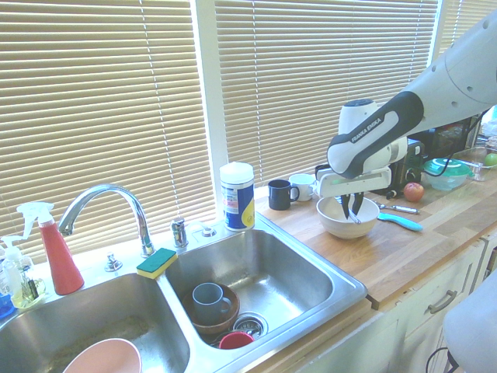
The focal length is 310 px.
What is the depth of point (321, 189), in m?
0.827
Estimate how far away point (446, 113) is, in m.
0.467
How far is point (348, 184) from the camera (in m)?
0.825
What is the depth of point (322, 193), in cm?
83.5
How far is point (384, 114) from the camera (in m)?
0.525
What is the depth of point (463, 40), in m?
0.421
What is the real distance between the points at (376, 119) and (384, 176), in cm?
32.3
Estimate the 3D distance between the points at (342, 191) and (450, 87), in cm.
42.4
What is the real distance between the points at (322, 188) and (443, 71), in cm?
42.4
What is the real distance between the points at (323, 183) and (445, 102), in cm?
38.8
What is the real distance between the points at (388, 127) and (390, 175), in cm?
32.9
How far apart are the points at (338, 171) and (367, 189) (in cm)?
22.7
